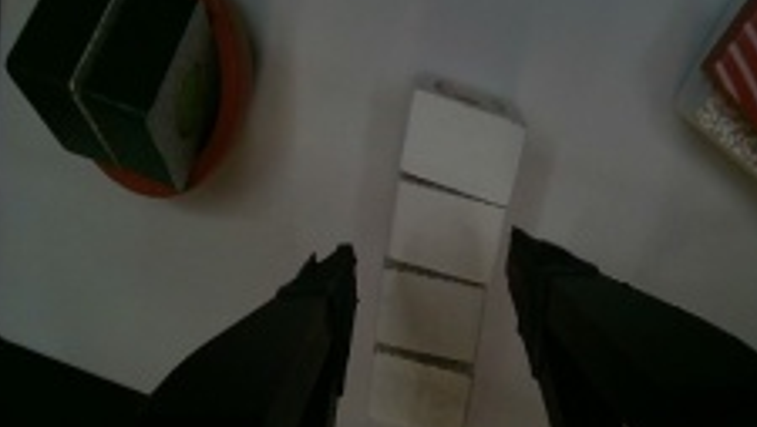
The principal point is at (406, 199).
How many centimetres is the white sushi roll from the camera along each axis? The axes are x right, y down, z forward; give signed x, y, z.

[1.5, 0.7, 18.1]

